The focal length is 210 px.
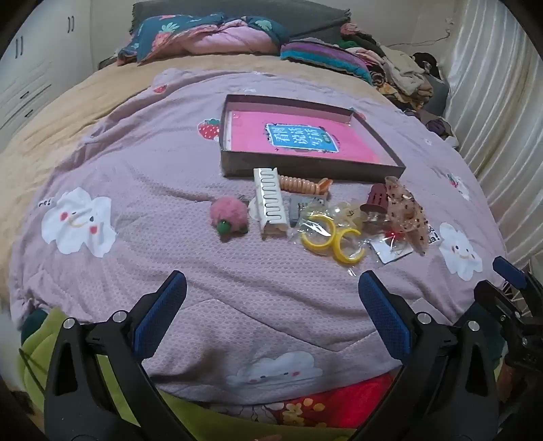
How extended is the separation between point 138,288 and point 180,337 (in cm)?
6.4

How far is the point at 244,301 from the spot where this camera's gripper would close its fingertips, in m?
0.061

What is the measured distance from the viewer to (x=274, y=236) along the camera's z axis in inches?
8.77

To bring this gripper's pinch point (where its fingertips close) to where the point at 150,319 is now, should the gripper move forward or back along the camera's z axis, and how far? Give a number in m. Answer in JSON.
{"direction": "back", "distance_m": 0.065}

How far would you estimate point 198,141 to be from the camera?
31.4 centimetres

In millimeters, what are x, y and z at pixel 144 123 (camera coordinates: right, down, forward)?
(-252, -185, 331)

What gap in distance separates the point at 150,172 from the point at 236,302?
0.208m

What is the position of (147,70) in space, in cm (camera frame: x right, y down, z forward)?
(-62.7, -74.5, 72.9)

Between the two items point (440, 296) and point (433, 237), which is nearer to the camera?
point (440, 296)

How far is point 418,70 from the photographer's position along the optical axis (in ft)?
4.013

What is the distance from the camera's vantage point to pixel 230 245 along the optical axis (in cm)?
20.8

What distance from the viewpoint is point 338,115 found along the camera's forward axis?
44.6 centimetres

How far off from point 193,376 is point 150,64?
140.9 centimetres

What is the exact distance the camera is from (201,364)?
0.469 feet

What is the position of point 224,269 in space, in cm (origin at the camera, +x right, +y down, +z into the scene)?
(-4.4, 5.0, 18.7)

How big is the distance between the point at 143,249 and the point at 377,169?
0.337 m

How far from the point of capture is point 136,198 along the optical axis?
221mm

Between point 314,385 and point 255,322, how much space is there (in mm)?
134

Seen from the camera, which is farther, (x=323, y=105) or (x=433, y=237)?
(x=323, y=105)

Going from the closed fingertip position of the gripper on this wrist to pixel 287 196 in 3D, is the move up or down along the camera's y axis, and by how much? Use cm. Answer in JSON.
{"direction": "up", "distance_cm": 6.0}

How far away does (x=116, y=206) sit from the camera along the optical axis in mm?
213

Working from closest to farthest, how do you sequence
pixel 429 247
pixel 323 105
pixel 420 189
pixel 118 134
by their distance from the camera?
1. pixel 429 247
2. pixel 118 134
3. pixel 420 189
4. pixel 323 105

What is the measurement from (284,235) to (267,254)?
32 millimetres

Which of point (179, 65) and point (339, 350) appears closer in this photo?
point (339, 350)

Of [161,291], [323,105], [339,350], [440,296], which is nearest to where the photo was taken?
[161,291]

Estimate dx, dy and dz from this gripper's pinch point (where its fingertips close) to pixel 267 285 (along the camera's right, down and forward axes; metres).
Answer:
(-0.003, 0.028, 0.052)

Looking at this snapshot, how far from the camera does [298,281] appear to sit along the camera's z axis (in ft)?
0.626
